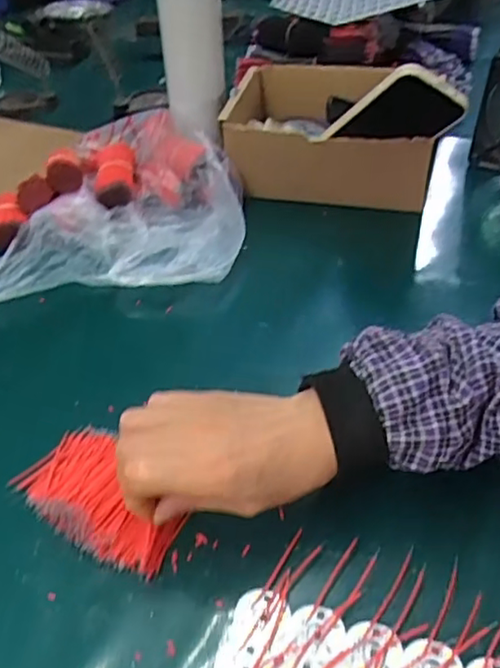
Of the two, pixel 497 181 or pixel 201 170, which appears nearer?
pixel 201 170

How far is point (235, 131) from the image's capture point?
0.647 m

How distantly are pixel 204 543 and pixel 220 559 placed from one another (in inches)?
0.57

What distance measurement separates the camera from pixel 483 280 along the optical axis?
587mm

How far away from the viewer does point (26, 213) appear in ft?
2.071

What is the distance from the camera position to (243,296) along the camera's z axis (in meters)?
0.573

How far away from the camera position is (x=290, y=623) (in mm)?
341

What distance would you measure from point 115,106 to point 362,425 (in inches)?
25.14

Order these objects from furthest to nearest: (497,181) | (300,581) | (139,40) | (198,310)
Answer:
(139,40) > (497,181) > (198,310) > (300,581)

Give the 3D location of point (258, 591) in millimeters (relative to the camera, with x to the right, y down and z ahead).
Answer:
(5, 148, 356)

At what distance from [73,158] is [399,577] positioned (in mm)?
507

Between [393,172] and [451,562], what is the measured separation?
1.347 feet

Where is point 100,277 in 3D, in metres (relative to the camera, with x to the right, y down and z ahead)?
(-0.139, -0.052, 0.588)

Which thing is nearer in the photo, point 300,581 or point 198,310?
point 300,581

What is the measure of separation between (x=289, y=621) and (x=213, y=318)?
29.3cm

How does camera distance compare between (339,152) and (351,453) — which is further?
(339,152)

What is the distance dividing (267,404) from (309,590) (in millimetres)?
111

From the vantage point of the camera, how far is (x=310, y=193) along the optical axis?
689 millimetres

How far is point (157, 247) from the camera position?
0.634m

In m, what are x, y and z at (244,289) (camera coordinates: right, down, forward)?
(-0.006, -0.040, 0.580)

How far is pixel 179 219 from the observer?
66.7 cm

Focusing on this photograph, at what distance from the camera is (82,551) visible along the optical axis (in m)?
0.374

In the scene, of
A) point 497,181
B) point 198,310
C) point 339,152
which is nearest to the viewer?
point 198,310
